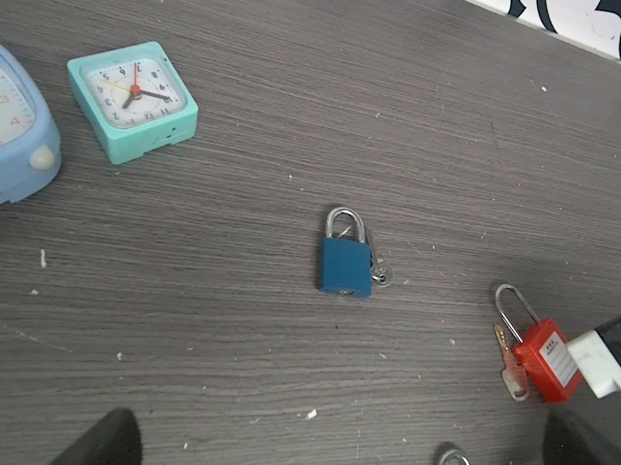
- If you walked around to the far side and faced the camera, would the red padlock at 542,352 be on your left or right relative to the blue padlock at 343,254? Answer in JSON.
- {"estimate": "left"}
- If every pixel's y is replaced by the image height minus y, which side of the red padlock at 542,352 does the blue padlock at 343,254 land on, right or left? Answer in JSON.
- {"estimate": "left"}
